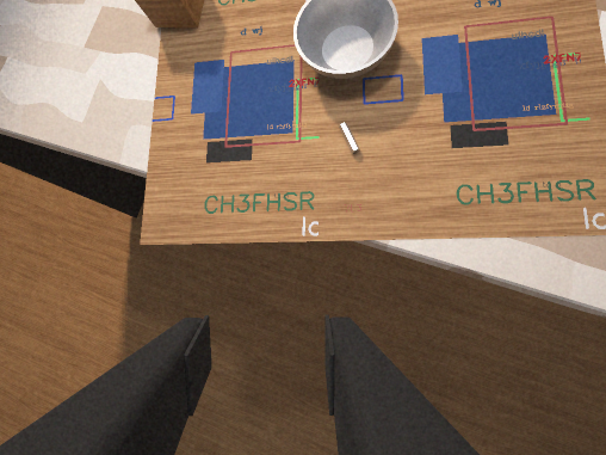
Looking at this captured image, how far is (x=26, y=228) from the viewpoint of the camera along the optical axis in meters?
1.44

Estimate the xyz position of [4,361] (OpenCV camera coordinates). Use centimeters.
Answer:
(-97.2, 43.4, 134.8)

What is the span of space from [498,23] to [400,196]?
187mm

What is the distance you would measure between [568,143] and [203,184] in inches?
12.80

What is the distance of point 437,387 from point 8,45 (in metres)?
1.12

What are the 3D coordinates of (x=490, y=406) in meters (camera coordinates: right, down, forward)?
(0.481, 0.458, 1.065)

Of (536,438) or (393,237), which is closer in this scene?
(393,237)

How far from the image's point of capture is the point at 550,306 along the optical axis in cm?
108.9

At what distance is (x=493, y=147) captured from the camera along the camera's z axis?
0.36 m

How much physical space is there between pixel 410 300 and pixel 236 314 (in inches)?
19.99

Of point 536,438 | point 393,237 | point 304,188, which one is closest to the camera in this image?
point 393,237

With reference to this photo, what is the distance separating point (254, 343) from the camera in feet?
3.97

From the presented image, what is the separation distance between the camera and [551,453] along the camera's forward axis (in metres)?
1.02

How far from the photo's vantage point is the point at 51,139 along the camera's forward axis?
44.9 centimetres

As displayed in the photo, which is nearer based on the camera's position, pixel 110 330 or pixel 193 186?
pixel 193 186

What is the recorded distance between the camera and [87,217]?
140.6 centimetres

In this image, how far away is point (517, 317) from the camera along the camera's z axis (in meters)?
1.10
